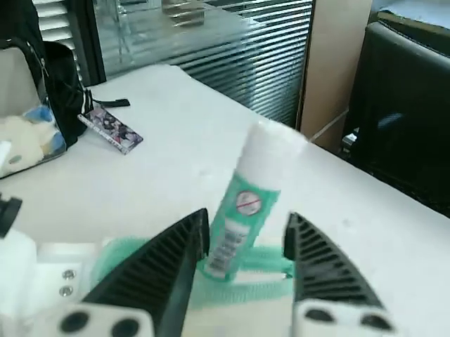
Input: Length of the small card? Roughly is fine.
Output: 4 inches
Input: How far does the small card at (97, 119) sit from the plush toy at (33, 135)? Roughly is fine.
Output: 4 inches
Input: Depth of the small card from the viewer? Roughly is fine.
Output: 21 inches
